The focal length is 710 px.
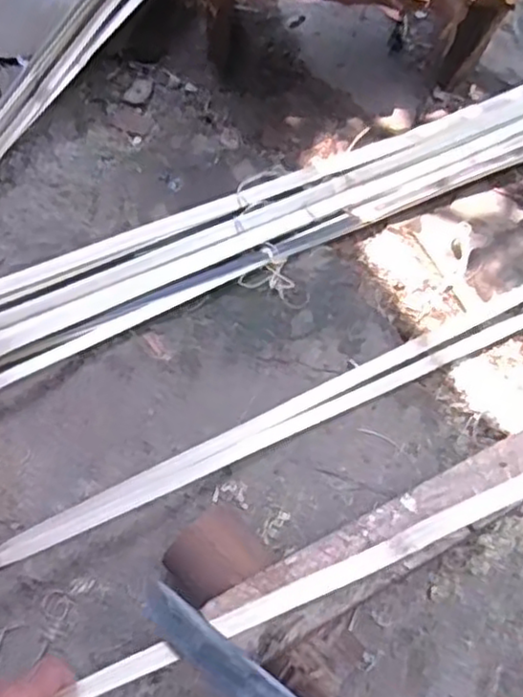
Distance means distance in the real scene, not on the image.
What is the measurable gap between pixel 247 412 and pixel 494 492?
0.248 metres

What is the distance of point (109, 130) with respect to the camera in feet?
3.037

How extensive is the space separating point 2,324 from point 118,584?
12.08 inches

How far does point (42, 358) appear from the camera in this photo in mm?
750

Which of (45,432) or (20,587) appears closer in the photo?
(20,587)

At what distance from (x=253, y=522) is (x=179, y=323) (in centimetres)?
23.5

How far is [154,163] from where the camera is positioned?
2.981 ft

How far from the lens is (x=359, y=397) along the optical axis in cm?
72.8

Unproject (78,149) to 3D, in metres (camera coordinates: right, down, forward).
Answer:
(-0.231, -0.251, 0.900)

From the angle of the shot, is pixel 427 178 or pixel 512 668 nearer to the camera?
pixel 512 668

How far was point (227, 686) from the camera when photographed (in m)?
0.509

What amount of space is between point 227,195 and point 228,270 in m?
0.113

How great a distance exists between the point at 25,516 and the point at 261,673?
0.952 feet

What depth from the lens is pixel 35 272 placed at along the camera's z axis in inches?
31.39

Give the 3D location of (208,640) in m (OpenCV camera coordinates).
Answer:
(-0.039, 0.218, 0.528)

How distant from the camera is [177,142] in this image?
3.054 ft

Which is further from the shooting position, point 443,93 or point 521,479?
point 443,93

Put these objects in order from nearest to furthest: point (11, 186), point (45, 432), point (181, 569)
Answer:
point (181, 569)
point (45, 432)
point (11, 186)

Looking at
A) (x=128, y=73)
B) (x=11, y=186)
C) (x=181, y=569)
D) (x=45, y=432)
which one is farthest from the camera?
(x=128, y=73)

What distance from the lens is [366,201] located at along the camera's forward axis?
2.817 ft

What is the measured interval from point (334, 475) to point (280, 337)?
16.3 cm

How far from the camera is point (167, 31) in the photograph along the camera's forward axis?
3.341 feet

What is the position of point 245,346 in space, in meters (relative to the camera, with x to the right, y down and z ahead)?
(-0.018, -0.002, 0.765)
